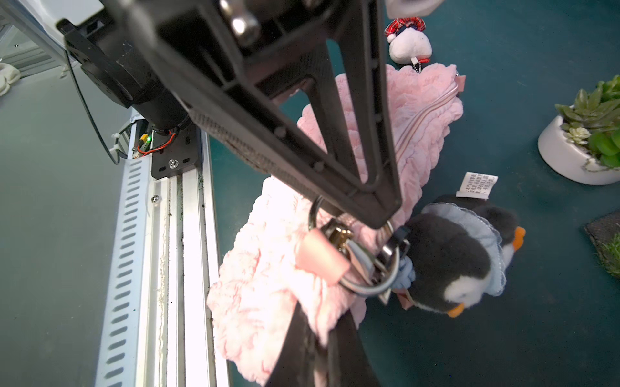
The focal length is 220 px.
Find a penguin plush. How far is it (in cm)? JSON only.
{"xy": [466, 235], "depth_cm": 15.1}
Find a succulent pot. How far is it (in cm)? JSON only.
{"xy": [567, 157], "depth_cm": 22.8}
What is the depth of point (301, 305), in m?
0.083
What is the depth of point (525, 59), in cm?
33.7
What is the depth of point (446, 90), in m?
0.181
